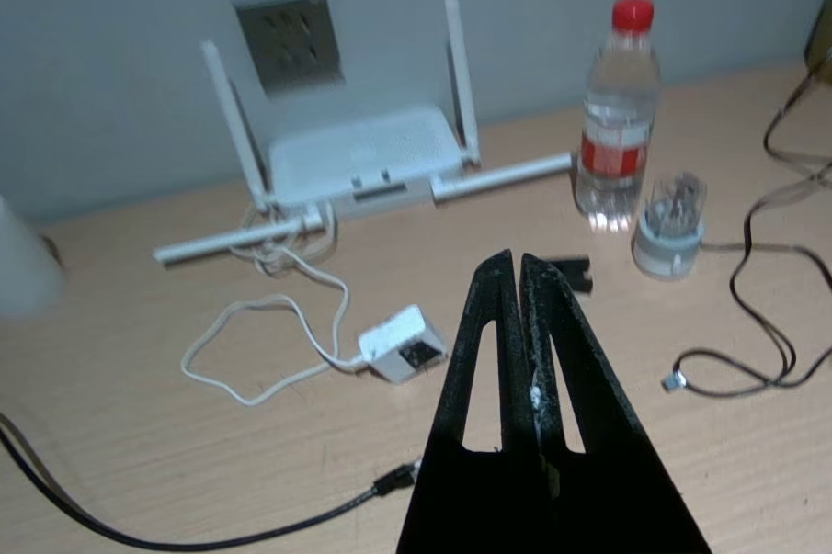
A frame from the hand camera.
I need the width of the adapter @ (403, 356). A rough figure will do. Looks like 0.06 m.
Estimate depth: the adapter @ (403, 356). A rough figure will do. It's roughly 0.49 m from the lens.
